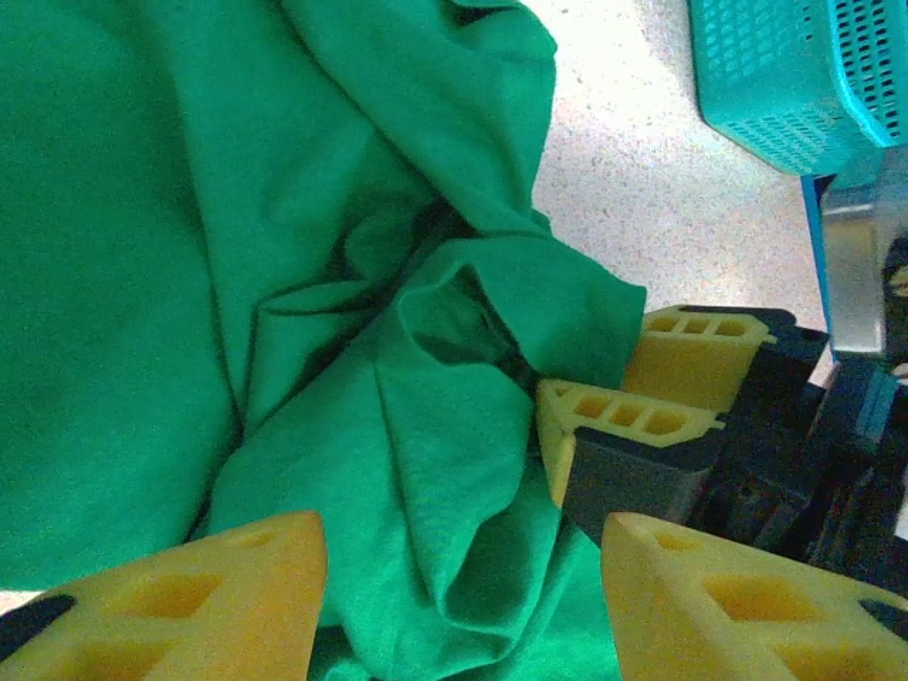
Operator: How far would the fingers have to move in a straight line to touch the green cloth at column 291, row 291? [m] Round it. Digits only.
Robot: 0.11
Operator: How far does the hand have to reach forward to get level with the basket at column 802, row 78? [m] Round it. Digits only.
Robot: 0.35
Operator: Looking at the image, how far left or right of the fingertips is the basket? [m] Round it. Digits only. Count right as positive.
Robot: +0.23
